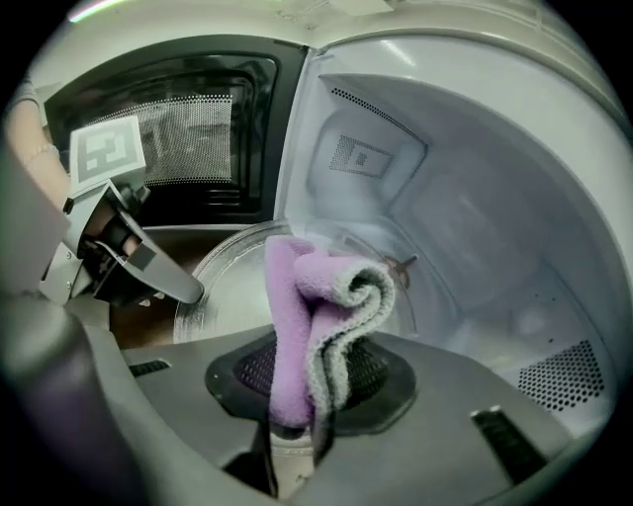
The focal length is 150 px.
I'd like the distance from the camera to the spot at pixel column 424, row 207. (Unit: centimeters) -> That's 27.1 cm.
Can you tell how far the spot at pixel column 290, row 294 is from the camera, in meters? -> It's 0.093 m away.
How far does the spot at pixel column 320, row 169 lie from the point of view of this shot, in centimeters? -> 21.1 cm.
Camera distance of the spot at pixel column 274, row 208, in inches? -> I'd say 8.6 in.
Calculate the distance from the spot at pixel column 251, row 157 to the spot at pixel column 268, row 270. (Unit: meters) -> ~0.141 m
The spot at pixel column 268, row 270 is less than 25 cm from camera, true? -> Yes
